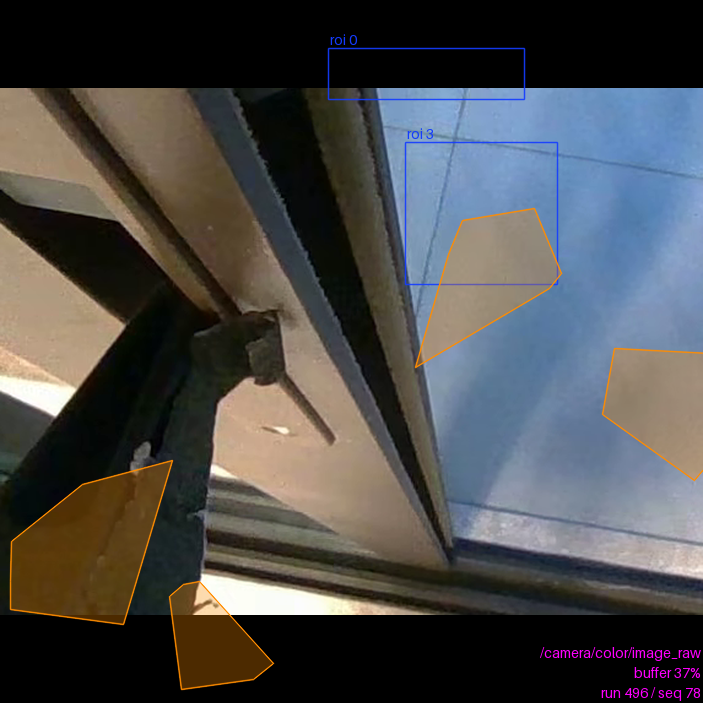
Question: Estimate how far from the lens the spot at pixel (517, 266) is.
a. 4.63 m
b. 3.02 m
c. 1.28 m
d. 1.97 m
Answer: c.

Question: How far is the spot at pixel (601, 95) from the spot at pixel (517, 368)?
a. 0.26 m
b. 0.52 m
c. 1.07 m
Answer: b.

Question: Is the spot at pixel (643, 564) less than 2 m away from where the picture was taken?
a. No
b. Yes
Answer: b.

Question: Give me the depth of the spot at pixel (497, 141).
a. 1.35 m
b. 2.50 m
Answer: a.

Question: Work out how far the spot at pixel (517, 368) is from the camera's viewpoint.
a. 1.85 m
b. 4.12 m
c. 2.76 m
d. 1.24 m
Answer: d.

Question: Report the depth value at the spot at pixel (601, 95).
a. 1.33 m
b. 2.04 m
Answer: a.

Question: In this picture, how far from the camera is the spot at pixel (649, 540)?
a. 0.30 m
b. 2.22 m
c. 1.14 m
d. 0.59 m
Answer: c.

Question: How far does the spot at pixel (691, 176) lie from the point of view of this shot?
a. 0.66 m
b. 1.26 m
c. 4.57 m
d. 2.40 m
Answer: b.

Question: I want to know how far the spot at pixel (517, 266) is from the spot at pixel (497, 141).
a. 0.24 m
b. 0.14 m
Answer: a.

